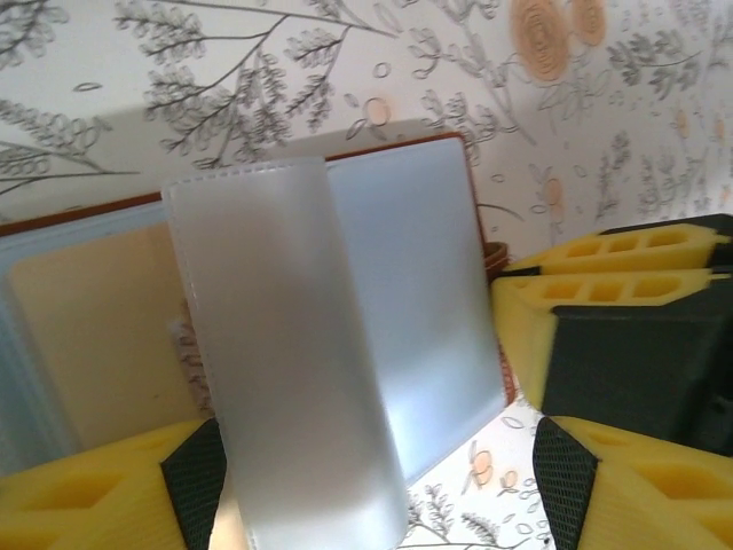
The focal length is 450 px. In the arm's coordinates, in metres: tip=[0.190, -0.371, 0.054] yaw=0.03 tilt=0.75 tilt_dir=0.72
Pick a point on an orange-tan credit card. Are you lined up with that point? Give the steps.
Orange-tan credit card: pixel (104, 332)
Spot straight below the gripper: (345, 422)
Error right in the picture ≈ -0.046 m
Error up in the picture ≈ 0.022 m
Picture right, in the arm's axes = (cos(yaw), sin(yaw)) = (cos(0.03), sin(0.03)) = (1.000, 0.030)
Picture up, in the arm's axes = (-sin(yaw), cos(yaw)) = (-0.030, 1.000)
Move = error right × picture right + error up × picture up = -0.046 × (1.000, 0.030) + 0.022 × (-0.030, 1.000) = (-0.047, 0.021) m
Goal = tip + move = (0.190, -0.371) + (-0.047, 0.021) = (0.143, -0.350) m
Distance to move = √((-0.047)² + 0.021²) = 0.051 m
Lined up (within 0.02 m)? 0.051 ≥ 0.02, so no
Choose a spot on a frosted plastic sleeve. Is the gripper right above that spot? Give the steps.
Frosted plastic sleeve: pixel (288, 356)
Spot straight below the gripper: (345, 422)
Error right in the picture ≈ -0.013 m
Error up in the picture ≈ 0.016 m
Picture right, in the arm's axes = (cos(yaw), sin(yaw)) = (cos(0.03), sin(0.03)) = (1.000, 0.030)
Picture up, in the arm's axes = (-sin(yaw), cos(yaw)) = (-0.030, 1.000)
Move = error right × picture right + error up × picture up = -0.013 × (1.000, 0.030) + 0.016 × (-0.030, 1.000) = (-0.013, 0.016) m
Goal = tip + move = (0.190, -0.371) + (-0.013, 0.016) = (0.177, -0.355) m
Distance to move = √((-0.013)² + 0.016²) = 0.021 m
Lined up (within 0.02 m)? 0.021 ≥ 0.02, so no
